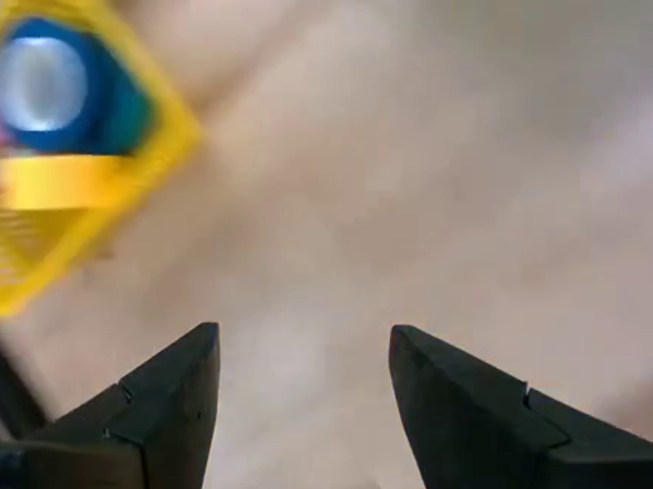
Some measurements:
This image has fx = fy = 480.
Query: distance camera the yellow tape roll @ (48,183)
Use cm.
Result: 18.6 cm
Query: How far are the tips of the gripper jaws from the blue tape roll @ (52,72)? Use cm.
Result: 15.9 cm
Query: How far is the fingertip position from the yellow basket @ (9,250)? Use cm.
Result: 23.4 cm
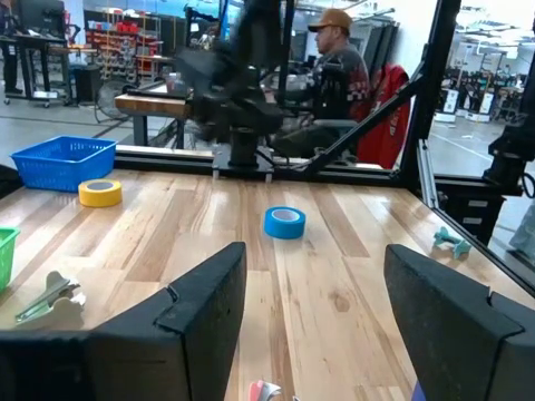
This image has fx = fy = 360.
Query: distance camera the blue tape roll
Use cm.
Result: 52.5 cm
